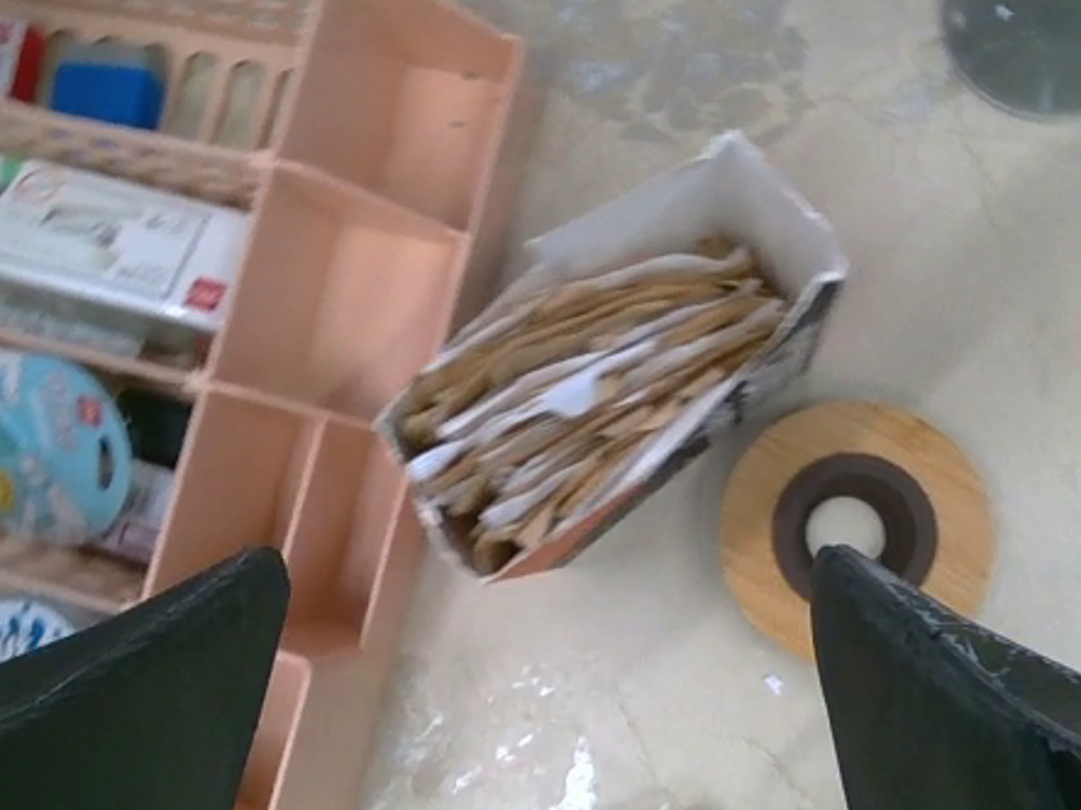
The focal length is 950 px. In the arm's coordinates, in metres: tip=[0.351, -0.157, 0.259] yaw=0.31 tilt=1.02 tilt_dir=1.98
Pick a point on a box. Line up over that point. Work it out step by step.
Box: pixel (728, 193)
Spot straight below the gripper: (661, 577)
Gap right in the image ≈ 0.030 m
Gap up in the image ≈ 0.114 m
Image right, in the arm's axes = (cos(yaw), sin(yaw)) = (cos(0.31), sin(0.31)) = (0.952, 0.305)
Image up, in the arm's axes = (-sin(yaw), cos(yaw)) = (-0.305, 0.952)
Move = gap right * image right + gap up * image up = 0.030 * (0.952, 0.305) + 0.114 * (-0.305, 0.952) = (-0.006, 0.118) m
Target = tip + move = (0.351, -0.157) + (-0.006, 0.118) = (0.345, -0.039) m
Distance to move = sqrt((-0.006)^2 + 0.118^2) = 0.118 m
Lined up to begin with (within 0.02 m)? 0.118 >= 0.02, so no
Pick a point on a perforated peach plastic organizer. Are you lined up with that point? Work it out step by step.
Perforated peach plastic organizer: pixel (337, 98)
Spot straight below the gripper: (661, 577)
Gap right in the image ≈ -0.117 m
Gap up in the image ≈ 0.179 m
Image right, in the arm's axes = (cos(yaw), sin(yaw)) = (cos(0.31), sin(0.31)) = (0.952, 0.305)
Image up, in the arm's axes = (-sin(yaw), cos(yaw)) = (-0.305, 0.952)
Move = gap right * image right + gap up * image up = -0.117 * (0.952, 0.305) + 0.179 * (-0.305, 0.952) = (-0.166, 0.135) m
Target = tip + move = (0.351, -0.157) + (-0.166, 0.135) = (0.185, -0.022) m
Distance to move = sqrt((-0.166)^2 + 0.135^2) = 0.214 m
Lined up (within 0.02 m)? 0.214 >= 0.02, so no
